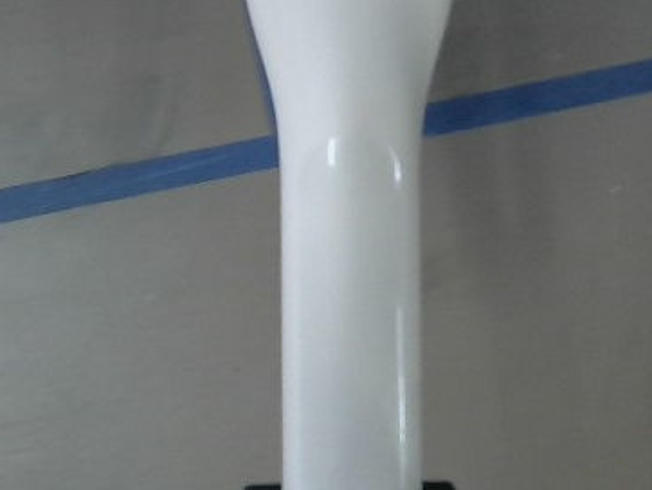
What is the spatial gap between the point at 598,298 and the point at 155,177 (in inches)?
5.77

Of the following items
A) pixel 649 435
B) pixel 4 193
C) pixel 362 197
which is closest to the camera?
pixel 362 197

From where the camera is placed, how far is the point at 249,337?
0.27 m

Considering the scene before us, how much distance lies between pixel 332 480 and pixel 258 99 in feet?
0.41

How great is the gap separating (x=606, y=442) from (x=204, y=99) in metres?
0.18

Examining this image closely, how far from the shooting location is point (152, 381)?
0.27 m

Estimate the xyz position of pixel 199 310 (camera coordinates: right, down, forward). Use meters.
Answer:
(-0.040, 0.021, 0.259)

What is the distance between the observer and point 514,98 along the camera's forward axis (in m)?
0.24

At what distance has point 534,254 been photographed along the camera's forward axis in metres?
0.27

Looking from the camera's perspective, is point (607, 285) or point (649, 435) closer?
point (607, 285)

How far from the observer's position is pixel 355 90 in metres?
0.14

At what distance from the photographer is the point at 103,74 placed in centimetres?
22.7

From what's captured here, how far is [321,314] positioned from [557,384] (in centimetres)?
17.0

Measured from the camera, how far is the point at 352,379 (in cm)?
14.0

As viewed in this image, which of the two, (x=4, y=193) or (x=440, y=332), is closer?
(x=4, y=193)

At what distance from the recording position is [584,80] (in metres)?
0.24

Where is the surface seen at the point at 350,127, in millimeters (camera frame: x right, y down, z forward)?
(4, -19, 136)

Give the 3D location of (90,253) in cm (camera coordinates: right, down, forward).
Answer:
(-7.0, 0.2, 24.7)

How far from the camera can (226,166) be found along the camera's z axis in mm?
241

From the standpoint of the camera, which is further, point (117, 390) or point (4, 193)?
point (117, 390)

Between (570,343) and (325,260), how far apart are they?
0.17m

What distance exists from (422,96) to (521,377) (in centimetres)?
16.5

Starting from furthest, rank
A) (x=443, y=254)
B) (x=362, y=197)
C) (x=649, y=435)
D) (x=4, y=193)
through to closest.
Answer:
(x=649, y=435)
(x=443, y=254)
(x=4, y=193)
(x=362, y=197)
